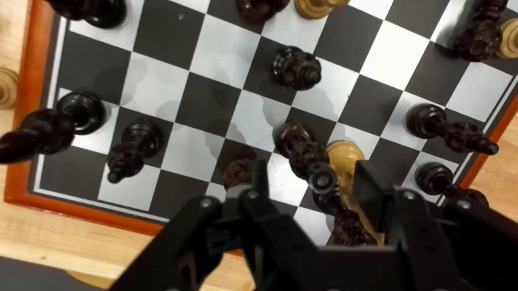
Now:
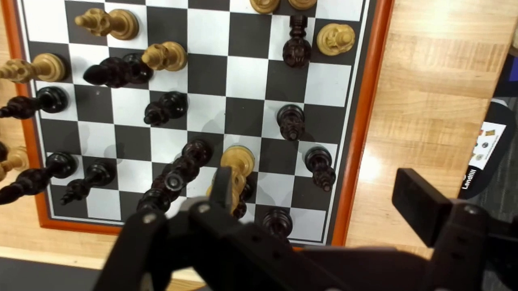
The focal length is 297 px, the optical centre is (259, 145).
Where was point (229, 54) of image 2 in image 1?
[386, 18]
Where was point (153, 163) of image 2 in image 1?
[226, 140]
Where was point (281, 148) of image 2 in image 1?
[397, 156]
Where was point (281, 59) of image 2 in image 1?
[444, 44]
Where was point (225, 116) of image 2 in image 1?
[347, 99]
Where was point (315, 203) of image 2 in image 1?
hidden
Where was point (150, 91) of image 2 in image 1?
[262, 38]
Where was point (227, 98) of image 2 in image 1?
[360, 77]
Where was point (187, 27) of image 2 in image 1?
out of view
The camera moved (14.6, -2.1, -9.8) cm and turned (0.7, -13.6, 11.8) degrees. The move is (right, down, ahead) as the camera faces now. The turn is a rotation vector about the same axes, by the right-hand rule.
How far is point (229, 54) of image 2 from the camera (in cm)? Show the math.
In image 1: (386, 18)
Lens distortion: small
Corrected for the turn = (386, 18) rotated by (-0.7, 13.6, -11.8) degrees = (445, -28)
Parallax in x = 445 − 229 = 216 px
Pixels from centre = 445 − 259 = 186 px
Depth = (focal length × move right − pixels from centre × move ahead) / parallax = (297 × 14.6 − 186 × (-9.8)) / 216 = (4336.2 − (-1822.8)) / 216 = 6159 / 216 = 28.5 cm
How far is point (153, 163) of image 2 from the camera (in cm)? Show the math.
In image 1: (226, 140)
Lens distortion: small
Corrected for the turn = (226, 140) rotated by (-0.7, 13.6, -11.8) degrees = (296, 143)
Parallax in x = 296 − 153 = 143 px
Pixels from centre = 296 − 259 = 37 px
Depth = (focal length × move right − pixels from centre × move ahead) / parallax = (297 × 14.6 − 37 × (-9.8)) / 143 = (4336.2 − (-362.6)) / 143 = 4698.8 / 143 = 32.9 cm
